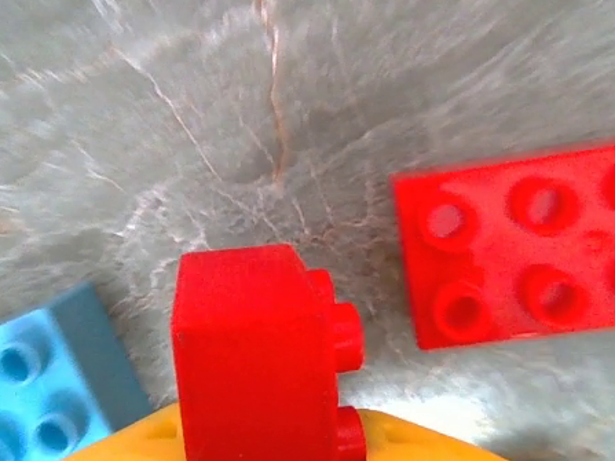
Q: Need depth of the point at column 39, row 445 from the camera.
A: 10.5 centimetres
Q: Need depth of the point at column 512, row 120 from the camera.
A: 10.8 centimetres
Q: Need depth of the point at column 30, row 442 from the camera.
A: 10.8 centimetres
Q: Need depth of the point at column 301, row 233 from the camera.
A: 11.6 centimetres
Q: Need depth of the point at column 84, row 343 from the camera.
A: 11.1 centimetres
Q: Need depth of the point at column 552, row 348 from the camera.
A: 11.6 centimetres
